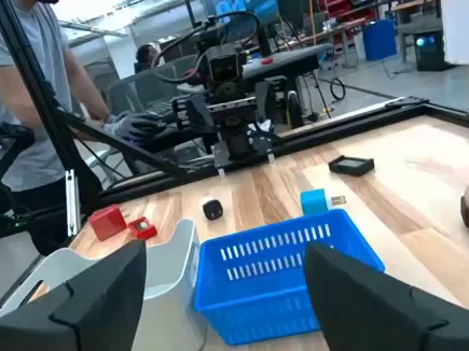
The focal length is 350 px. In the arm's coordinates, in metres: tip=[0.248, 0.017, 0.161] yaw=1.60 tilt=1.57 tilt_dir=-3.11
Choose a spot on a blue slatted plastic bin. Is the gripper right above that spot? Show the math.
Blue slatted plastic bin: pixel (265, 297)
Spot straight below the gripper: below the picture
Gap right in the picture: about 0.009 m
Gap up in the picture: about 0.141 m
Picture right, in the arm's axes = (cos(yaw), sin(yaw)) = (cos(1.60), sin(1.60)) = (-0.029, 1.000)
Picture up, in the arm's axes = (-sin(yaw), cos(yaw)) = (-1.000, -0.029)
Move = gap right * picture right + gap up * picture up = 0.009 * (-0.029, 1.000) + 0.141 * (-1.000, -0.029) = (-0.141, 0.005) m
Target = tip + move = (0.248, 0.017) + (-0.141, 0.005) = (0.107, 0.022) m
Length of the move = sqrt((-0.141)^2 + 0.005^2) = 0.141 m
Lined up (within 0.02 m)? 0.141 >= 0.02, so no
